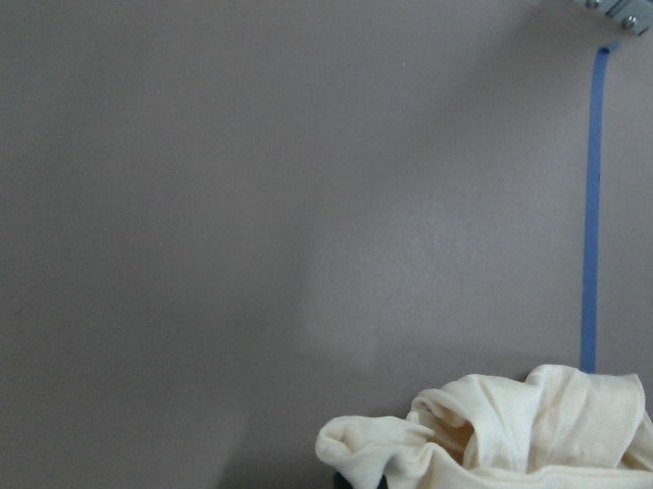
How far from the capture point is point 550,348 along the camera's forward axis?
0.249 meters

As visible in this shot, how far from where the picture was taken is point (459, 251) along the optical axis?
0.252 meters

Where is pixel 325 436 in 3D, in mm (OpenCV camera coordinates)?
(0, 67, 167)

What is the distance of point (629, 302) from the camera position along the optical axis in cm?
27.5

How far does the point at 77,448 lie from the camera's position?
0.176 metres

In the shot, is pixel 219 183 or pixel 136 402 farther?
pixel 219 183

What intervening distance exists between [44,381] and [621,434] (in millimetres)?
250

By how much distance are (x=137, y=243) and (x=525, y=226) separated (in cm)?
20.6

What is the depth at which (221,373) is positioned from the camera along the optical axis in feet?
0.653

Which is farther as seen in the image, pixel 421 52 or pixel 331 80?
pixel 421 52

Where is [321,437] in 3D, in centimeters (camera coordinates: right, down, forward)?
(-0.2, 6.7, 16.6)

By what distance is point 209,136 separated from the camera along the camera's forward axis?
0.232 m

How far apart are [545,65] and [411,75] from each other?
0.104 metres

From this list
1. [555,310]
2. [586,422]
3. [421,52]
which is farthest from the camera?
[421,52]

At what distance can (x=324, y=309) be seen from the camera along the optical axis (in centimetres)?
22.1

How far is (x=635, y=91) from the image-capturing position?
336 mm

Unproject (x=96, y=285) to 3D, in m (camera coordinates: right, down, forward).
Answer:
(-0.095, 0.016, 0.196)

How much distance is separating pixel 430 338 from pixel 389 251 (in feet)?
0.156

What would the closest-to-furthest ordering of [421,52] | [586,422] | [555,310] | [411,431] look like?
[411,431]
[586,422]
[555,310]
[421,52]

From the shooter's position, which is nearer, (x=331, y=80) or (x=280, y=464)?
(x=280, y=464)

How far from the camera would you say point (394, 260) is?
0.239m

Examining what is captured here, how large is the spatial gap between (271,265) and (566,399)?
0.150 metres

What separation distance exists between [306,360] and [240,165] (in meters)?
0.098
